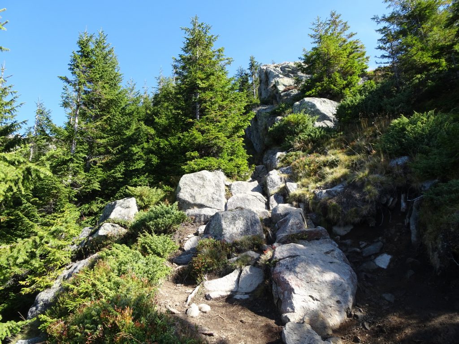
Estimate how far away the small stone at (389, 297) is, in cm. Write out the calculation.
Edge pixels: (381, 295), (394, 299)
Physical size: about 31.2 cm
Apparent size = sqrt((394 - 381)^2 + (299 - 295)^2) = 14 px
Focal length: about 240 px
Distance from the camera = focal length * physical size / apparent size = 240 * 31.2 / 14 = 534.9 cm
